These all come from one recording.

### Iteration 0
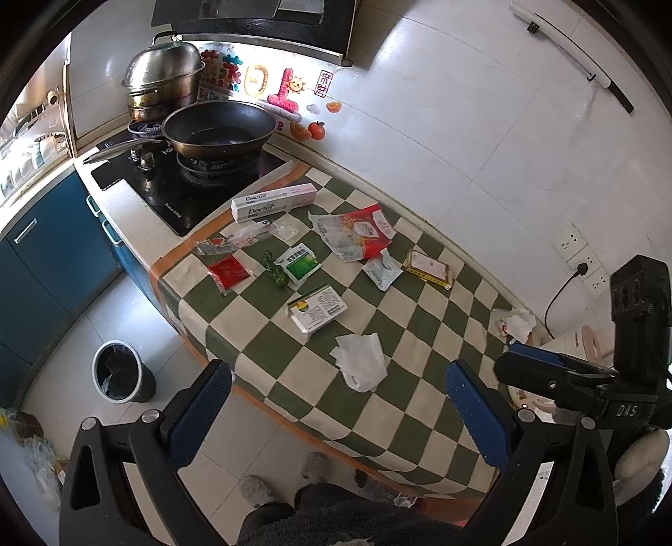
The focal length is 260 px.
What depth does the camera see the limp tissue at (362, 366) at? Somewhere near 45.9 centimetres.
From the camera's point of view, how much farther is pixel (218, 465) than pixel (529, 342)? Looks like 15.5 centimetres.
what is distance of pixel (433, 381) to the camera Approximately 50.0 centimetres.
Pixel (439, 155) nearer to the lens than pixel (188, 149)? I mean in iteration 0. No.
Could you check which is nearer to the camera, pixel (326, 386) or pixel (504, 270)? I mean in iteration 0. I'd say pixel (326, 386).

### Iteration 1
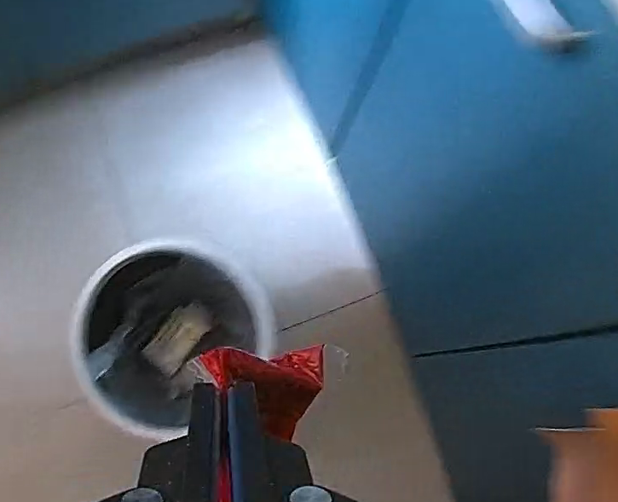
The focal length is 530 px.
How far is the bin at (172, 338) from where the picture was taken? 76.7 centimetres from the camera.
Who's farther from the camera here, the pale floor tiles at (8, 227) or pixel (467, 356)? the pale floor tiles at (8, 227)
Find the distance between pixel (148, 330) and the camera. I'd estimate 75.1 centimetres.
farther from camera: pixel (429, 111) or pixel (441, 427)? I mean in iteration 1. Pixel (441, 427) lies farther out.
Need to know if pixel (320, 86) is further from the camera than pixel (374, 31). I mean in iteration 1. Yes.
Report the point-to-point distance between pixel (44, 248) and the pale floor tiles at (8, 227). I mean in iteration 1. Somewhere around 8.4 centimetres.
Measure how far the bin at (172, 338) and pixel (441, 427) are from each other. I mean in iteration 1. roughly 42.9 centimetres
